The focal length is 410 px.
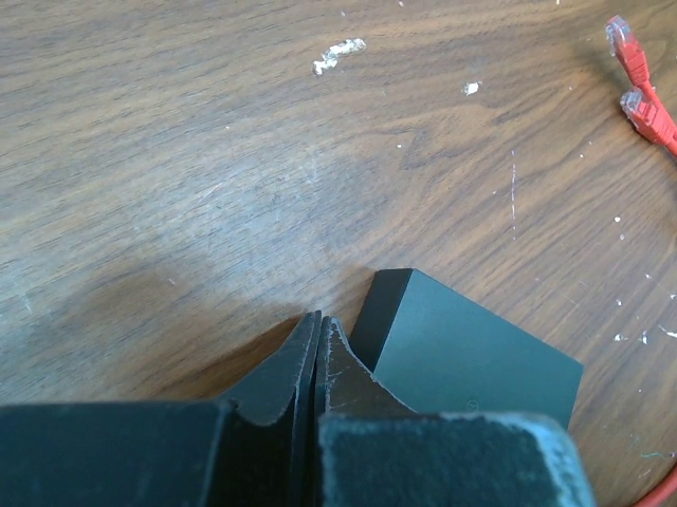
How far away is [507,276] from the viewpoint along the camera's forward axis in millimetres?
197

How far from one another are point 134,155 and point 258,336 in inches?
2.85

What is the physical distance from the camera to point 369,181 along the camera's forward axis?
168 mm

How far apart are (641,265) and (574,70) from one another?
0.121 meters

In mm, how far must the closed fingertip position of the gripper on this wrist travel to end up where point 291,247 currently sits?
30

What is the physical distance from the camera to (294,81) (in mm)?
156

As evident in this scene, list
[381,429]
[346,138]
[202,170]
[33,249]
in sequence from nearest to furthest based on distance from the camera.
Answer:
[381,429] < [33,249] < [202,170] < [346,138]

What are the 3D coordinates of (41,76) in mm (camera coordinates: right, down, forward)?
(-91, -54, 122)

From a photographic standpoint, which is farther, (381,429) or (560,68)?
(560,68)

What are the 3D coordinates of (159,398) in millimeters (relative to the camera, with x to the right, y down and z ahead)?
(-59, 45, 131)

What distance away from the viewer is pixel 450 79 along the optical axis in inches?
7.43

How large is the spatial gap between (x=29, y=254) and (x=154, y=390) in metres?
0.055

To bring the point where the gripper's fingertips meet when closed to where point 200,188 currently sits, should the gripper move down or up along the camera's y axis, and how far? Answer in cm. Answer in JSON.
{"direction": "up", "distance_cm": 4.8}

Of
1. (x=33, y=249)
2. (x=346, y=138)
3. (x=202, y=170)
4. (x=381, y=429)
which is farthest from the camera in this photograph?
(x=346, y=138)

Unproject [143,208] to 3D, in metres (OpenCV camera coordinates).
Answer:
(-0.065, -0.016, 0.132)

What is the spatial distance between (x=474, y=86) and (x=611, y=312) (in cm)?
14.7

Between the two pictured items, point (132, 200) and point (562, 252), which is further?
point (562, 252)

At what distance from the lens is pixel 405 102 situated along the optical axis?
0.177 m

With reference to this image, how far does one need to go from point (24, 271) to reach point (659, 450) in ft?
1.060

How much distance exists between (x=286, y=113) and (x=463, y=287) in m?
0.106

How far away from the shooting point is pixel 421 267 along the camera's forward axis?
0.577 ft

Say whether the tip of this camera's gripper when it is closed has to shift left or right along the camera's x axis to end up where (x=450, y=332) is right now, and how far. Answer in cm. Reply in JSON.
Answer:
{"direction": "right", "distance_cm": 4.6}

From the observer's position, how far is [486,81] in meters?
0.198

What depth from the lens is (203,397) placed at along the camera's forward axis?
136 mm

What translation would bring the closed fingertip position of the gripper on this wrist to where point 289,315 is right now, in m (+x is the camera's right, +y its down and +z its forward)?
(-0.012, -0.003, 0.002)

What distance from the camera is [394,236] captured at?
0.171m

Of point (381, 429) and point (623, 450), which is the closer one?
point (381, 429)
